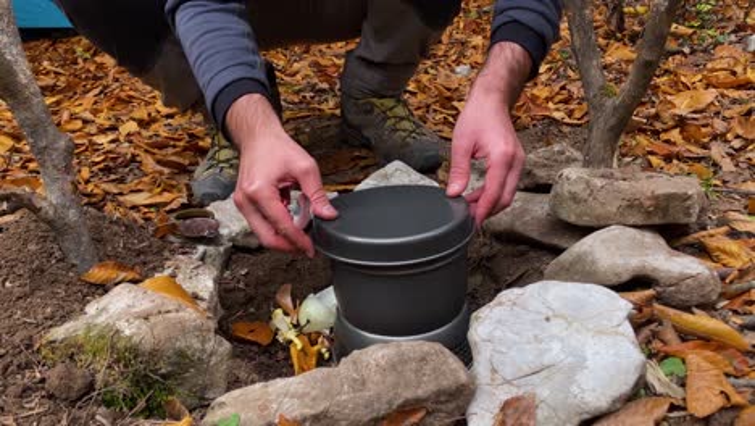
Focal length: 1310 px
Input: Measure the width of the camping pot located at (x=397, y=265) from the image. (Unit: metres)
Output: about 0.16 meters
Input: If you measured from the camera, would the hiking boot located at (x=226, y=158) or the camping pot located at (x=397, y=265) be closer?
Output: the camping pot
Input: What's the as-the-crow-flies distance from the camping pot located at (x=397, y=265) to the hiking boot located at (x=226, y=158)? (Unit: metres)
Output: about 0.68 meters
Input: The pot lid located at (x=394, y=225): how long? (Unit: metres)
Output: about 0.16 meters
